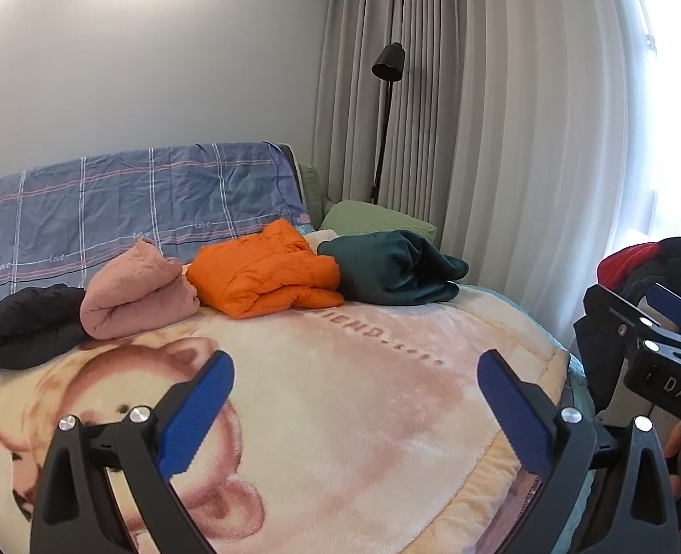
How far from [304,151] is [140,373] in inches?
60.64

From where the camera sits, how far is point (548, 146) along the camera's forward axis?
0.701 metres

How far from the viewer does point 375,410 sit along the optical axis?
13.67 inches

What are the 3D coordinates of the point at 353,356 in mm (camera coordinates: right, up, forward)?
(18, -118, 430)

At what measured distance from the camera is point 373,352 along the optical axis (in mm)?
435

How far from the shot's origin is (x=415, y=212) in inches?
46.41

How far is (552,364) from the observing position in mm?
417

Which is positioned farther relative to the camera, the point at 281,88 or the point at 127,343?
the point at 281,88

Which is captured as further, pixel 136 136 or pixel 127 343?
pixel 136 136

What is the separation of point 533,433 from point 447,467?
26.5 cm

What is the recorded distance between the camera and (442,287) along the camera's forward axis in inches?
22.71

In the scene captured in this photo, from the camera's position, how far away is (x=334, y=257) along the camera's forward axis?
1.945ft

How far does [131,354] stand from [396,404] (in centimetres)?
38.8

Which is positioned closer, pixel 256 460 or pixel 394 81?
pixel 256 460

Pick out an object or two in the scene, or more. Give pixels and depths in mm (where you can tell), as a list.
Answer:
- black garment (32, 326)
- blue plaid sheet (135, 201): 917 mm
- black floor lamp (388, 65): 898 mm
- pink garment (135, 294): 422 mm
- green pillow (378, 218): 1190 mm
- orange puffer jacket (261, 274): 502 mm

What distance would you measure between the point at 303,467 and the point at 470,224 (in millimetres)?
977

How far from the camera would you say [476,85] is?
0.827 meters

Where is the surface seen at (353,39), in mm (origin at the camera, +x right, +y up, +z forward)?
(52, 1226, 1189)
